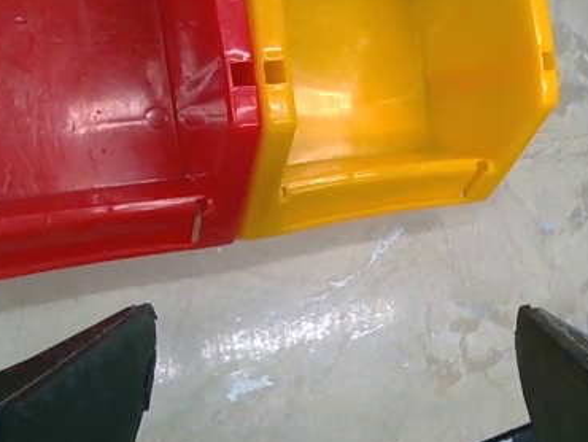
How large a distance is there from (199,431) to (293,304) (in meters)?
0.067

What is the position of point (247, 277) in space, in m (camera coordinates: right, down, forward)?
(-0.020, 0.024, 0.274)

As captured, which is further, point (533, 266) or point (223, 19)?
point (533, 266)

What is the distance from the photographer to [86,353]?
115mm

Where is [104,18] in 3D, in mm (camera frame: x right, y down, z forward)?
(-71, -77, 243)

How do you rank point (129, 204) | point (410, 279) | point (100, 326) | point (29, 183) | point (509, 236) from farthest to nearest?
point (509, 236)
point (410, 279)
point (29, 183)
point (129, 204)
point (100, 326)

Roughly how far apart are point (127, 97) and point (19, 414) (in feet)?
0.568

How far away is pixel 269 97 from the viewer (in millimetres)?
189

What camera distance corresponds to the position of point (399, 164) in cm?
24.5

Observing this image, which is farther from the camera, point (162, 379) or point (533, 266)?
point (533, 266)

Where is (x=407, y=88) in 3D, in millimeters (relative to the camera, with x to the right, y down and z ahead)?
(55, -64, 292)

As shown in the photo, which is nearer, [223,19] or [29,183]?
[223,19]

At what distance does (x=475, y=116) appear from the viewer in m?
0.263

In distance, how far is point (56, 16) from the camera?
0.780 feet

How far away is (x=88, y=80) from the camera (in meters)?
0.242

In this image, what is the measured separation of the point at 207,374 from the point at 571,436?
0.618 ft

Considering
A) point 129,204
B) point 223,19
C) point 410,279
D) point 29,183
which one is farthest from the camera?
point 410,279

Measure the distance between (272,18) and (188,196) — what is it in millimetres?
69

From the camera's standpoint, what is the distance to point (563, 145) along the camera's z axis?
33.2 centimetres

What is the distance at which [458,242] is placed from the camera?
312mm

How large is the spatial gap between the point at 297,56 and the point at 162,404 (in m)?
0.158

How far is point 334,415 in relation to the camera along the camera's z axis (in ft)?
0.960

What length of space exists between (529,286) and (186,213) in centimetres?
20.3
